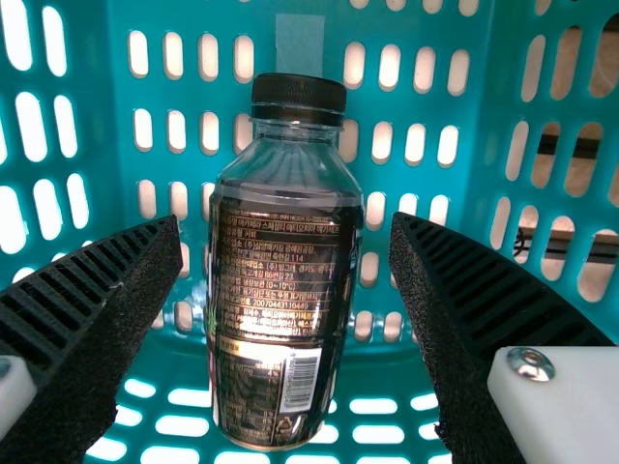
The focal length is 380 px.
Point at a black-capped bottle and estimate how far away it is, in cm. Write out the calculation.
Pixel: (282, 309)
Edges: (208, 258), (356, 266)
Apparent span = √((356 - 208)² + (266 - 258)²) = 148 px
True span ≈ 6.1 cm
Distance = focal length · true span / apparent span = 380 · 6.1 / 148 = 15.7 cm
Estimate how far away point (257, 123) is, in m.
0.154
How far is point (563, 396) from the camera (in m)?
0.062
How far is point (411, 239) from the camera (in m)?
0.115
